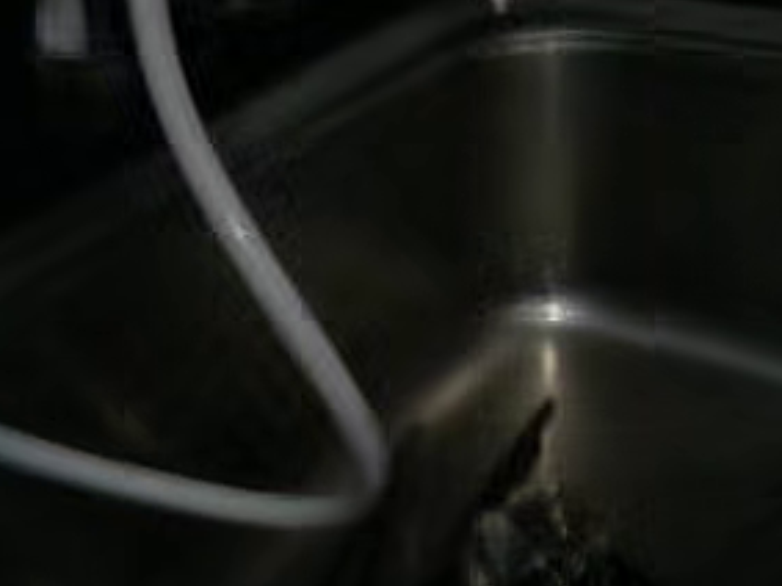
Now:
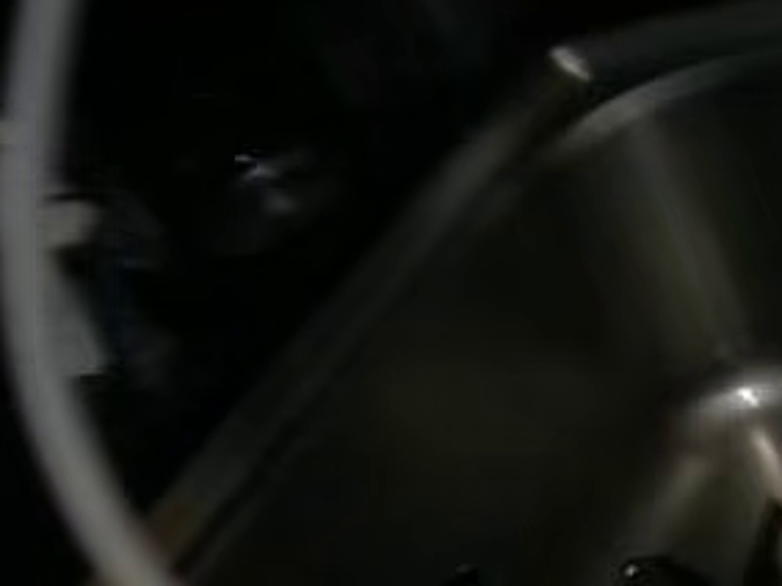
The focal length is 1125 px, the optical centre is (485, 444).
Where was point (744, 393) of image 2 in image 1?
[548, 309]
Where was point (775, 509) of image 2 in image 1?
[548, 404]
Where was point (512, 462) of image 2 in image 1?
[363, 286]
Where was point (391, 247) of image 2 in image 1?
[330, 67]
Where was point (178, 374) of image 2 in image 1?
[128, 95]
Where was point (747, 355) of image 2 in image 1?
[560, 280]
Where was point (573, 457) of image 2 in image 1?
[406, 305]
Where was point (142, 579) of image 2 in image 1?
[208, 170]
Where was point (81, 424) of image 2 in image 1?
[175, 47]
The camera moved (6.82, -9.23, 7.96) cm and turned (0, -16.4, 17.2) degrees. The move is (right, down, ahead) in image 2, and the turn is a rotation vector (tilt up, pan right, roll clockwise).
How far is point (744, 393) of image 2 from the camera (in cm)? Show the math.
Match in image 1: (548, 309)
Lens distortion: small
Corrected for the turn = (548, 309) rotated by (0, 16.4, -17.2) degrees = (834, 239)
Shift in y = 239 - 393 = -154 px
Pixels from centre = 239 - 444 = -205 px
Depth = (focal length · move down - pixels from centre · move ahead) / shift = (1125 · (-9.23) - (-205) · 7.96) / (-154) = (-10383.75 - (-1631.8)) / (-154) = -8751.95 / (-154) = 56.8 cm
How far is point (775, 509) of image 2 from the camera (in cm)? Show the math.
Match in image 1: (548, 404)
Lens distortion: small
Corrected for the turn = (548, 404) rotated by (0, 16.4, -17.2) degrees = (865, 334)
Shift in y = 334 - 509 = -175 px
Pixels from centre = 334 - 444 = -110 px
Depth = (focal length · move down - pixels from centre · move ahead) / shift = (1125 · (-9.23) - (-110) · 7.96) / (-175) = (-10383.75 - (-875.6)) / (-175) = -9508.15 / (-175) = 54.3 cm
